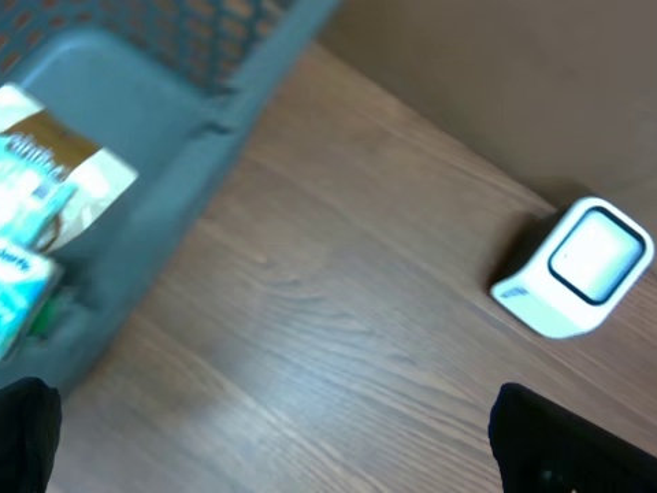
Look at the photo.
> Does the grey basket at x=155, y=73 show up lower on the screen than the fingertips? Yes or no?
no
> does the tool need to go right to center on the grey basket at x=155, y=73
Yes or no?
no
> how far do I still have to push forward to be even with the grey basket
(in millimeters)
~421 millimetres
